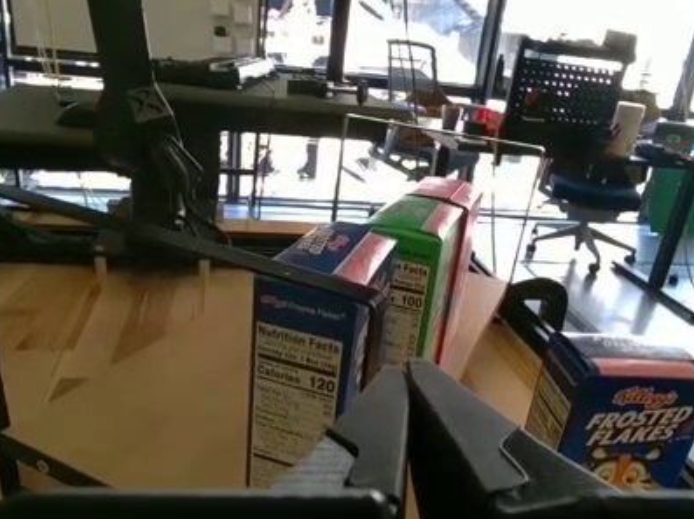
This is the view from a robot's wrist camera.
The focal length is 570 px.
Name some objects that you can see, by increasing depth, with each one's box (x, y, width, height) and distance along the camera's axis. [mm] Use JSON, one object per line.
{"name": "blue cereal box", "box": [248, 222, 147, 266], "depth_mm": 221}
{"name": "cardboard box", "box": [369, 196, 93, 167], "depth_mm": 290}
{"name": "cardboard box", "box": [413, 176, 69, 184], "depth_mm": 365}
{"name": "black office chair", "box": [500, 37, 142, 237], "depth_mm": 2250}

